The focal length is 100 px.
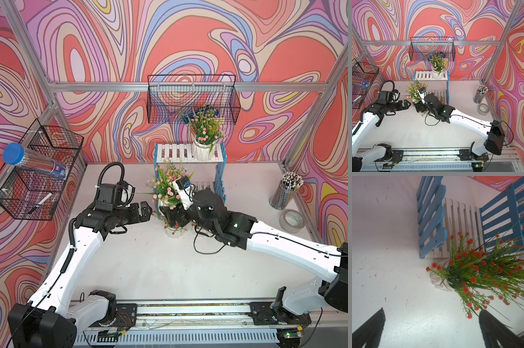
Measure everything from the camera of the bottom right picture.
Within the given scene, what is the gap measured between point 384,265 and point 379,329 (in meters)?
0.195

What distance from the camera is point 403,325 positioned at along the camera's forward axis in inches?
10.04

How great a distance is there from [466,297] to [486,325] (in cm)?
10.8

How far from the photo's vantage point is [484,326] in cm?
8.8

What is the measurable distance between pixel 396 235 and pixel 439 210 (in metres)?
0.162

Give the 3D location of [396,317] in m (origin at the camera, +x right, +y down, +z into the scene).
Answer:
(-0.112, 0.138, 0.248)

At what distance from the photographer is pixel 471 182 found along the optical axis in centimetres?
46.8

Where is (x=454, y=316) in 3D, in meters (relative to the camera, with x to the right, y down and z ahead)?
(0.053, 0.173, 0.332)

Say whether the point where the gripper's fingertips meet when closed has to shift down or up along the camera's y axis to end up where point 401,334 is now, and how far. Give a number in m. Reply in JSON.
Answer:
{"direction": "down", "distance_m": 0.131}

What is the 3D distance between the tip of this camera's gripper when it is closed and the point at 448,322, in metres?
0.265

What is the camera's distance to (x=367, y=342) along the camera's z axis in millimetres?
74

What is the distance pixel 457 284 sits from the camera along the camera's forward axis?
21.6 cm

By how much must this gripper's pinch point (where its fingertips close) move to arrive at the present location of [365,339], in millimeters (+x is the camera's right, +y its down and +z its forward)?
(-46, 3, -29)

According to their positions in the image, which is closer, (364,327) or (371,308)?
(364,327)

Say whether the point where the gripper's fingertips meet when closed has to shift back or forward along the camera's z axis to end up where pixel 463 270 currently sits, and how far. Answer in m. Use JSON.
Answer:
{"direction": "forward", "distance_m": 0.111}

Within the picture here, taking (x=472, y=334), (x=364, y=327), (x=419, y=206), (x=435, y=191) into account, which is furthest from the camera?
(x=472, y=334)

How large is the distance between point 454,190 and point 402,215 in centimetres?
25.8

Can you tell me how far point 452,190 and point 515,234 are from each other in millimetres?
282

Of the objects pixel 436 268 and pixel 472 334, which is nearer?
pixel 436 268

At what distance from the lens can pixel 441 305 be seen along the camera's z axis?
0.316 m

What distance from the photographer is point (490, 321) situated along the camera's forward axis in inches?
3.16

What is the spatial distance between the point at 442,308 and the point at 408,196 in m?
0.359

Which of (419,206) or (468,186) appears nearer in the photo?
(419,206)

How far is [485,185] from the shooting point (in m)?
0.518

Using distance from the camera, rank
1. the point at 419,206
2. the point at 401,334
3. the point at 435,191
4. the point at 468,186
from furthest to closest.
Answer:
1. the point at 468,186
2. the point at 419,206
3. the point at 401,334
4. the point at 435,191

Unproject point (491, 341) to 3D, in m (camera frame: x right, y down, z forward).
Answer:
(0.044, 0.061, 0.083)

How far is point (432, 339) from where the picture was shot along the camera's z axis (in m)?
0.287
